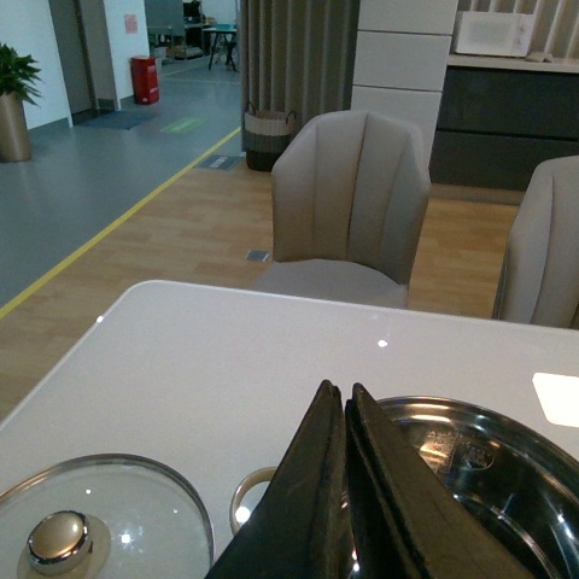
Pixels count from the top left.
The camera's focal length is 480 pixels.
gap fingertips the lid knob - 36.2cm.
